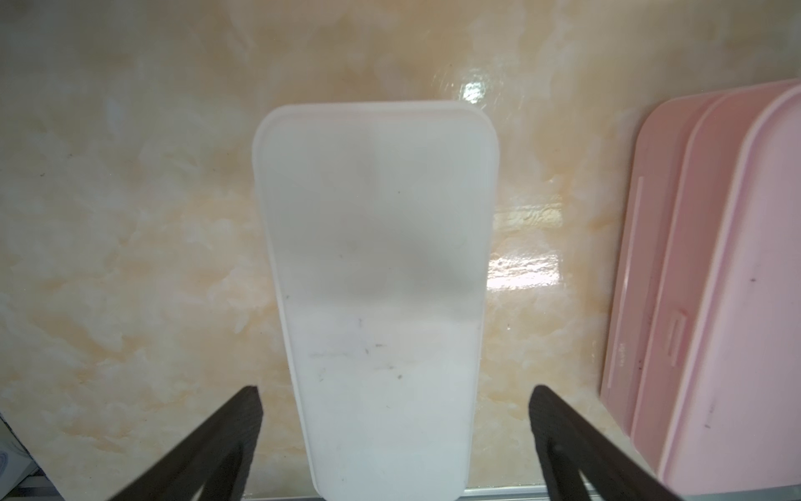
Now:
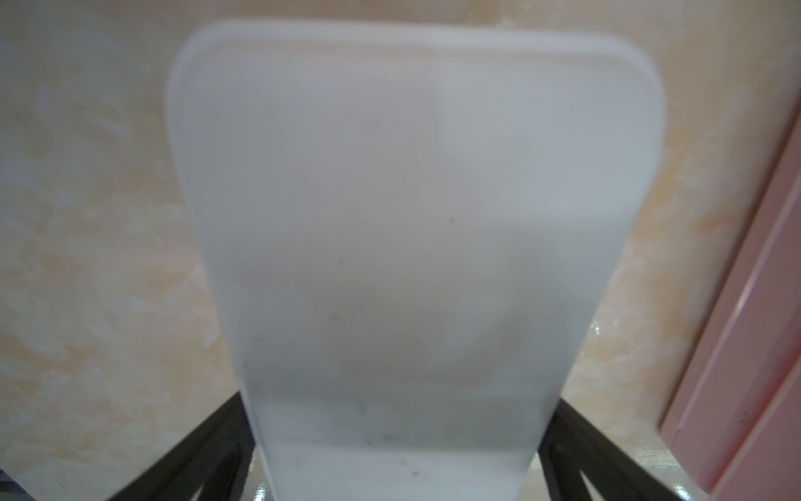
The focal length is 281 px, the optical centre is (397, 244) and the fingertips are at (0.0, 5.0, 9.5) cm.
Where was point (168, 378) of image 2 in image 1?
[202, 363]
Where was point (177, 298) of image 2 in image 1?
[218, 292]
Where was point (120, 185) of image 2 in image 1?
[188, 207]
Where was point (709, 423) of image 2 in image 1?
[623, 376]
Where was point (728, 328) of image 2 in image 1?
[622, 299]
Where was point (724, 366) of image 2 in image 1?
[624, 329]
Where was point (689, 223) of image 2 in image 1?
[584, 224]
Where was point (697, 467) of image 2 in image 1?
[622, 417]
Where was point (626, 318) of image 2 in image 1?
[556, 298]
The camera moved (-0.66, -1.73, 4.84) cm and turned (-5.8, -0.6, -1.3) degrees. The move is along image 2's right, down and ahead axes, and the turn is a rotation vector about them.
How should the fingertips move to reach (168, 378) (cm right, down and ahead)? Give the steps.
Match in image 1: (202, 363)
Lens distortion: small
Corrected for the turn = (202, 363) rotated by (5.8, 0.6, 1.3) degrees = (211, 326)
Disparity in y = 326 - 378 = -52 px
Pixels from centre = 326 - 244 = 82 px
Depth = (focal length · move down - pixels from centre · move ahead) / disparity = (281 · (-1.73) - 82 · 4.84) / (-52) = (-486.13 - 396.88) / (-52) = -883.01 / (-52) = 17.0 cm
Right of the camera ≈ -13.9 cm
Down from the camera ≈ 7.6 cm
From the fingertips = (right, down, depth) - fingertips = (-13.9, 7.6, 17.0) - (0.0, 5.0, 9.5) = (-13.9, 2.6, 7.5) cm
Would closing now pinch that exact spot? no
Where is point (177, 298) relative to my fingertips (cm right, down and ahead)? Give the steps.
Match in image 1: (218, 292)
Lens distortion: small
Corrected for the turn = (218, 292) rotated by (5.8, 0.6, 1.3) degrees = (223, 259)
Disparity in x = 223 - 177 = 46 px
Pixels from centre = 223 - 397 = -174 px
Depth = (focal length · move right - pixels from centre · move ahead) / disparity = (281 · (-0.66) - (-174) · 4.84) / 46 = (-185.46 - (-842.16)) / 46 = 656.7 / 46 = 14.3 cm
Right of the camera = (x - centre x) · depth / focal length = (177 - 397) · 14.3 / 281 = -11.2 cm
Down from the camera = (y - centre y) · depth / focal length = (298 - 244) · 14.3 / 281 = 2.7 cm
From the fingertips = (right, down, depth) - fingertips = (-11.2, 2.7, 14.3) - (0.0, 5.0, 9.5) = (-11.2, -2.3, 4.8) cm
Would closing now pinch that exact spot? no
